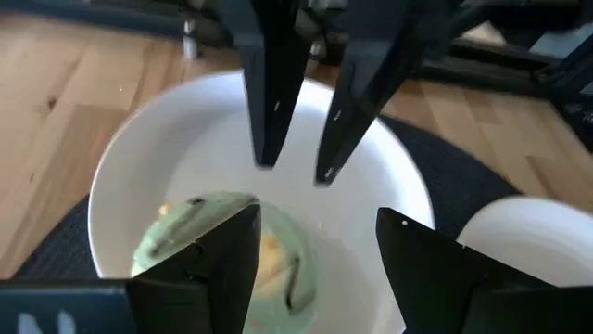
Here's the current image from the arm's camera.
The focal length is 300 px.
Q1. depth from camera for the round white plate located at x=125, y=186
A1. about 6.0 inches

Q2. Would you say the spot at pixel x=436, y=152 lies more than 20 inches from where the camera is? Reply YES or NO.
A2. NO

Q3. What is the depth value of the spot at pixel x=101, y=46?
A3. about 9.1 inches

Q4. how about the spot at pixel x=134, y=202, is it farther than 15 inches from the camera
Reply YES or NO.
A4. NO

Q5. Estimate the distance between the camera and the spot at pixel x=439, y=156.
A5. about 9.7 inches

Q6. please estimate depth for the spot at pixel x=381, y=229
A6. about 4.1 inches

Q7. What's the distance to the spot at pixel x=565, y=102 from the camera position?
A7. about 14.1 inches

